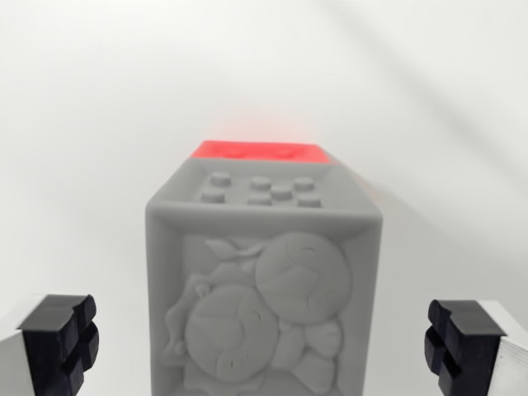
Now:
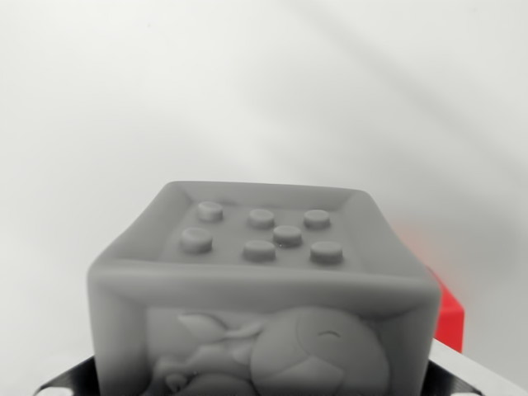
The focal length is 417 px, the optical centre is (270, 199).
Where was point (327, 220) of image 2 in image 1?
moved
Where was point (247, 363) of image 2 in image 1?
moved
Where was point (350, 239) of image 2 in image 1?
moved
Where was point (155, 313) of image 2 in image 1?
moved
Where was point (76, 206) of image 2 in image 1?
out of view
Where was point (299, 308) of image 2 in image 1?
moved
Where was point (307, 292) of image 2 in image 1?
moved
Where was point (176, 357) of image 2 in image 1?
moved
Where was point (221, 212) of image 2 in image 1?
moved
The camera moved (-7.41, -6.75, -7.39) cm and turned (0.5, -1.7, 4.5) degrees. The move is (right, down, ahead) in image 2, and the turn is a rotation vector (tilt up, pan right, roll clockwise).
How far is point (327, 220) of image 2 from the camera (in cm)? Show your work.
In image 1: it moved, so can't triangulate
Depth ≈ 9.2 cm
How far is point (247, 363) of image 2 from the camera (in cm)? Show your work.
In image 1: it moved, so can't triangulate
Depth ≈ 7.1 cm
